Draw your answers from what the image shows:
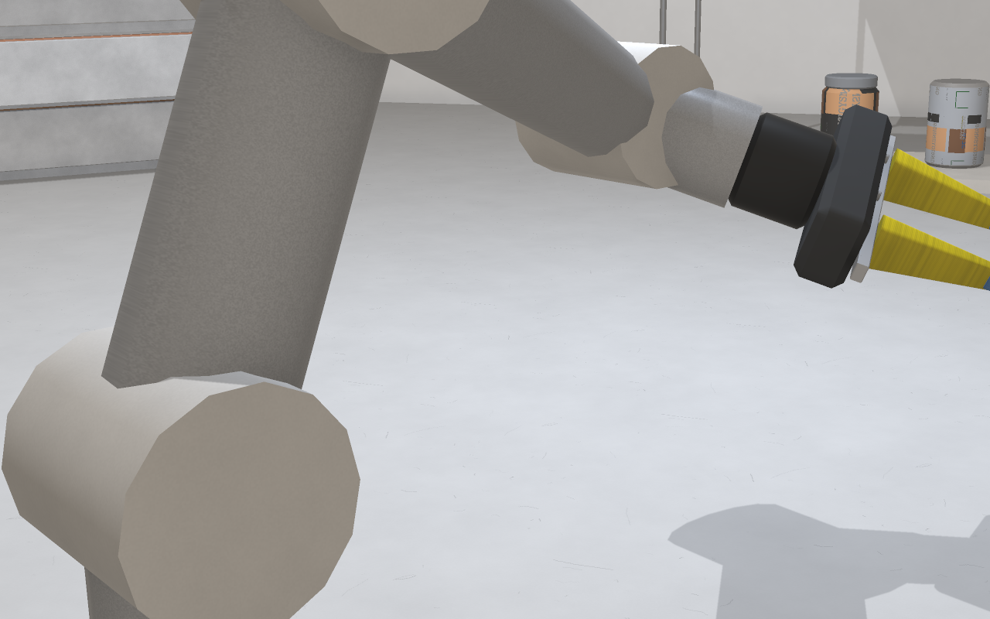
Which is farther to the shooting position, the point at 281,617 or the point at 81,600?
the point at 81,600

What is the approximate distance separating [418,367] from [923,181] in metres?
0.450

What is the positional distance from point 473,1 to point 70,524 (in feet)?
0.571

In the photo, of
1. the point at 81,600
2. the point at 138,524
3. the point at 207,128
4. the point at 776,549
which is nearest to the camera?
the point at 138,524

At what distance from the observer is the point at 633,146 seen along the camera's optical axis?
66.0 cm

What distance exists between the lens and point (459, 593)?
2.203ft

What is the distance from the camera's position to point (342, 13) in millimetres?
342

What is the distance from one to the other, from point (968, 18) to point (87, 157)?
1.488m

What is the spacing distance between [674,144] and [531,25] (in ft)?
0.694

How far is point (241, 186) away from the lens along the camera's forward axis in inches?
13.88

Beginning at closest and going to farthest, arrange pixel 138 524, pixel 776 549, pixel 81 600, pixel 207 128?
pixel 138 524
pixel 207 128
pixel 81 600
pixel 776 549

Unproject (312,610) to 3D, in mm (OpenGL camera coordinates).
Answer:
(-88, -145, -657)

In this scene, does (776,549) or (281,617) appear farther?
(776,549)

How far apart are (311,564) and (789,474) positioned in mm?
501

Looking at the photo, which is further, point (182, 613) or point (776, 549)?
point (776, 549)

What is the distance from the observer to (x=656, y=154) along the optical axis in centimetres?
67.2

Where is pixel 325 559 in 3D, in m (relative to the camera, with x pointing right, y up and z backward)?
(-0.046, -0.068, -0.372)

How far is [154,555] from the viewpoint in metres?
0.337

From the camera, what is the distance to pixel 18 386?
3.282 ft

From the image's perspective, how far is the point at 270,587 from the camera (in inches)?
14.24

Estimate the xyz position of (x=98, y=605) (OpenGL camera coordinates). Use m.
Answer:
(-0.108, -0.081, -0.371)

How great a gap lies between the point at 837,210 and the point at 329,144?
34.4cm

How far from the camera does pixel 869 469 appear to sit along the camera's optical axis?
0.821 metres
